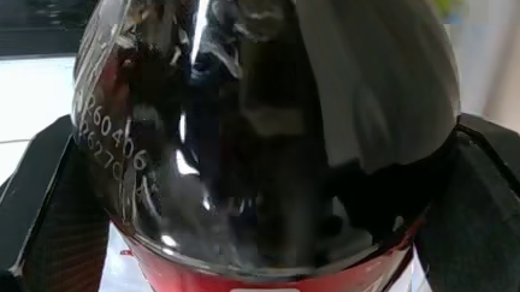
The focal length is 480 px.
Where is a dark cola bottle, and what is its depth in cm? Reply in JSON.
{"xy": [223, 48], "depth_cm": 6.0}
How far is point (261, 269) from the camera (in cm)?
6.4
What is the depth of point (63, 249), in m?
0.068
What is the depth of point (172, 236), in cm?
6.6
